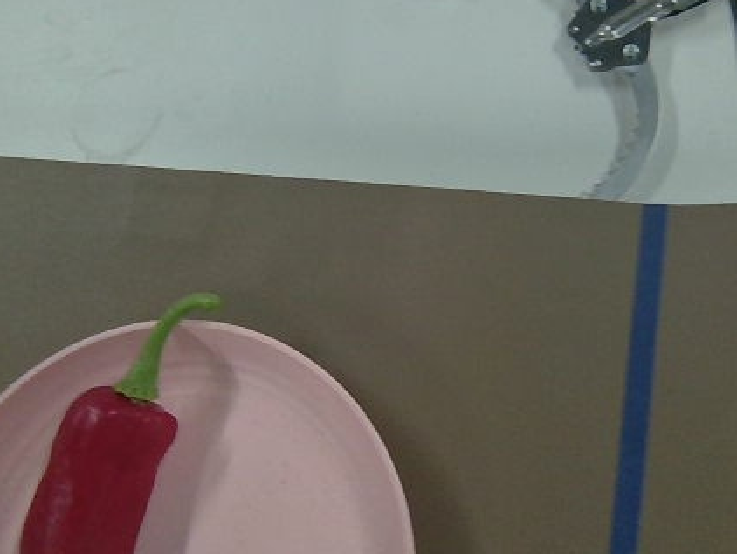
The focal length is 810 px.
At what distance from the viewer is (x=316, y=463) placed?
0.327 meters

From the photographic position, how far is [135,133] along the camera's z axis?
504 mm

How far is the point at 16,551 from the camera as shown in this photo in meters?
0.339

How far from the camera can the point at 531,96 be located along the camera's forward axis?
462mm

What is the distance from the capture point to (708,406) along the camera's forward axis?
0.306m

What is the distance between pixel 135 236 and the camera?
0.374 meters

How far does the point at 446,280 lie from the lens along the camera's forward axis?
339 millimetres

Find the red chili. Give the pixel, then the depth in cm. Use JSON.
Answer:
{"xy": [88, 551], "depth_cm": 30.7}

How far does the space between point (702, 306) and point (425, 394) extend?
4.56 inches

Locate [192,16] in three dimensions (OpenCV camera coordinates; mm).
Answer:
(-110, -164, 519)

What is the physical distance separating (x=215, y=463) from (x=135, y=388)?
0.150 feet

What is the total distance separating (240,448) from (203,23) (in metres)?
0.297

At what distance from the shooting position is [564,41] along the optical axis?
46.8 centimetres

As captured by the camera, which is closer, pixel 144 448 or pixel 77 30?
pixel 144 448

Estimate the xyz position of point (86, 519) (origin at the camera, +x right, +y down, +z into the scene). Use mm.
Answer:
(-106, 91, 308)

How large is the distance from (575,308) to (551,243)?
0.029 m

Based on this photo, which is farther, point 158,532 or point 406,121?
point 406,121

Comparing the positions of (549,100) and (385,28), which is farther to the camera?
(385,28)
